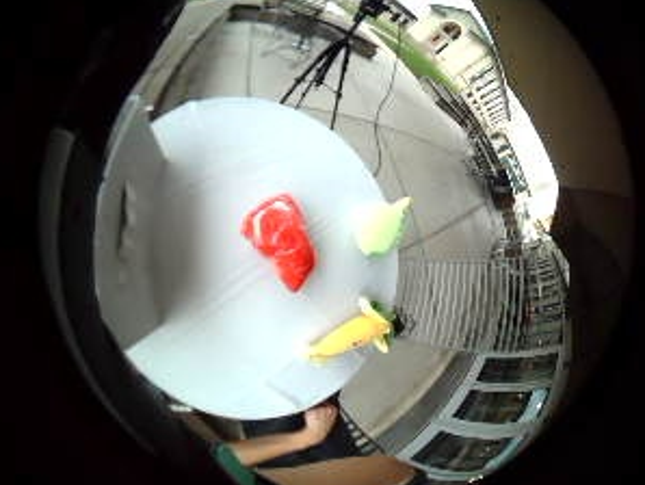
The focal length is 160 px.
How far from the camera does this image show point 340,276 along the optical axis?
0.36 m

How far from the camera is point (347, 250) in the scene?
37.6 cm

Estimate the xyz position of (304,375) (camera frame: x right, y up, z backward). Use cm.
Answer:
(-4.4, -28.8, -29.1)

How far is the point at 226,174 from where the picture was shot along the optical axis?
0.964 feet

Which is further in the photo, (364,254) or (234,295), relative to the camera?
(364,254)

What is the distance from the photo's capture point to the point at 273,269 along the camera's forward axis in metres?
0.31

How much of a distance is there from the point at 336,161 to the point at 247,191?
24.1cm

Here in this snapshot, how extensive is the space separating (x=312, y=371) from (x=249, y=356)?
0.14 metres

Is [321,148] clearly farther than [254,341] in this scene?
Yes

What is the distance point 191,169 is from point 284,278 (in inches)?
11.56

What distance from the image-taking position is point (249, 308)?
0.28 metres

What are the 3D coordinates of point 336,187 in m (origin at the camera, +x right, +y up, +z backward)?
(0.034, 0.137, -0.392)

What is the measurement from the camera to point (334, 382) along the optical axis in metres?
0.31

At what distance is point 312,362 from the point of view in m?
0.30

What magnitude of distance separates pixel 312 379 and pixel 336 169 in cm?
51.0

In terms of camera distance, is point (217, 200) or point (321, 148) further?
point (321, 148)

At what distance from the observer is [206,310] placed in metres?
0.25

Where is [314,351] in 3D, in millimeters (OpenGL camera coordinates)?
(-18, -222, -295)

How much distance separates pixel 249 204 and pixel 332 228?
0.602 ft

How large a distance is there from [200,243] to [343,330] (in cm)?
32.6

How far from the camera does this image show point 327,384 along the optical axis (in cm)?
30.5
